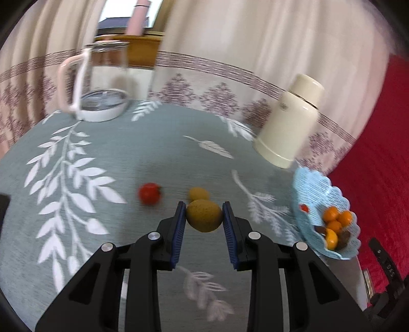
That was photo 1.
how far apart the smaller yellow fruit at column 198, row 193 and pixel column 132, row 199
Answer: 8.7cm
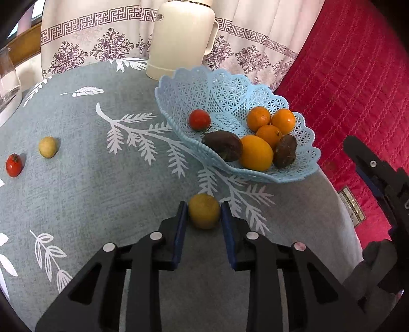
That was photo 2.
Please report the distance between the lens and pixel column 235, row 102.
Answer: 24.7cm
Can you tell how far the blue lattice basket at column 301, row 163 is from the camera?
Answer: 16.2cm
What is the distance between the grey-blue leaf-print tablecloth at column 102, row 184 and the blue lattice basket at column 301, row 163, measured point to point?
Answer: 21.5cm
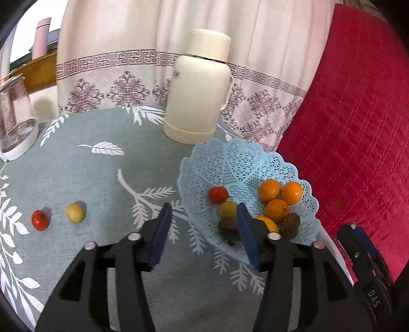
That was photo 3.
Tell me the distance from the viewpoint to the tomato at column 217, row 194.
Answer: 21.3cm
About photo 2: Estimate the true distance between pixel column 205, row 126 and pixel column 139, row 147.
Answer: 8.3cm
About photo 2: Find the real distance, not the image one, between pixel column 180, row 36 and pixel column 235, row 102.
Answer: 16.9cm
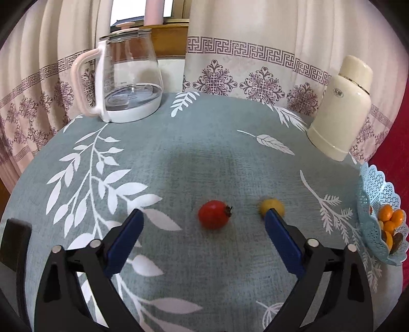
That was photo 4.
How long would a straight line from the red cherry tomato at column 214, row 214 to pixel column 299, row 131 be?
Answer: 32.4cm
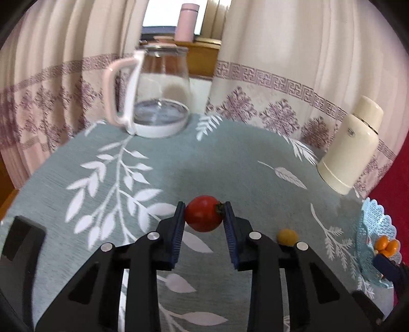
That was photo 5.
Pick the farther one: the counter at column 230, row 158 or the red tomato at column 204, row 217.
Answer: The counter
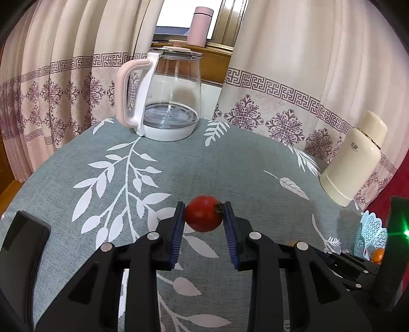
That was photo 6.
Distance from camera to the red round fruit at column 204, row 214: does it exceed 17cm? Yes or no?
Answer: No
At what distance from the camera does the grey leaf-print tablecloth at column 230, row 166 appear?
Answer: 28.9cm
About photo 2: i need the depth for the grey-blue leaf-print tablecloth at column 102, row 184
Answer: 12.2cm
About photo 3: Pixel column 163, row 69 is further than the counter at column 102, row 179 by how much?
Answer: 22.8cm
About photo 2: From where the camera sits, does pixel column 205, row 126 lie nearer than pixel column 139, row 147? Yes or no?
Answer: No
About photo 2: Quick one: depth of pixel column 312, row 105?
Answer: 72.4cm
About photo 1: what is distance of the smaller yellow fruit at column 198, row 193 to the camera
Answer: 20.5cm
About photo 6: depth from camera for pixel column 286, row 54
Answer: 33.2cm
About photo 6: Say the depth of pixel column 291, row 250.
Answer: 6.7cm
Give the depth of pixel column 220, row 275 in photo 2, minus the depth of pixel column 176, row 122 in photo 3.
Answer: -21.7cm
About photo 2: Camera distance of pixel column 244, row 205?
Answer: 14.4cm
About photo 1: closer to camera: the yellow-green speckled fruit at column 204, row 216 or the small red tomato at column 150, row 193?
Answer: The yellow-green speckled fruit
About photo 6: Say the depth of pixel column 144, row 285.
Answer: 4.5cm
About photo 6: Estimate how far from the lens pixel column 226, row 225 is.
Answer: 9.5cm
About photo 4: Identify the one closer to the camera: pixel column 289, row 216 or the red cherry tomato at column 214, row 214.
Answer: The red cherry tomato at column 214, row 214
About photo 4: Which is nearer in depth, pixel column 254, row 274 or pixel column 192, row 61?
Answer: Pixel column 254, row 274
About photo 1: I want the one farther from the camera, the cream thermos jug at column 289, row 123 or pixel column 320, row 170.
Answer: Pixel column 320, row 170
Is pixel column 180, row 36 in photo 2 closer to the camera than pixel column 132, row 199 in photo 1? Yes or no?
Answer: No
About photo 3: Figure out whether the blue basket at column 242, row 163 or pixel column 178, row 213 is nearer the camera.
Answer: Pixel column 178, row 213
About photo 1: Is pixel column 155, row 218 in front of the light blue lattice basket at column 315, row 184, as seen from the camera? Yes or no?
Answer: Yes
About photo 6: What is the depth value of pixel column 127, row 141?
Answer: 27.9cm
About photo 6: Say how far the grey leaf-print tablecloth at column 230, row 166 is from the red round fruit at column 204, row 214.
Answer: 19.1cm
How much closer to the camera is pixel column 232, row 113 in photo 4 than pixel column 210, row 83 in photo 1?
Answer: 15.0cm
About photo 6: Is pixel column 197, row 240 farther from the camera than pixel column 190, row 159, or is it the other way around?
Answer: Pixel column 190, row 159
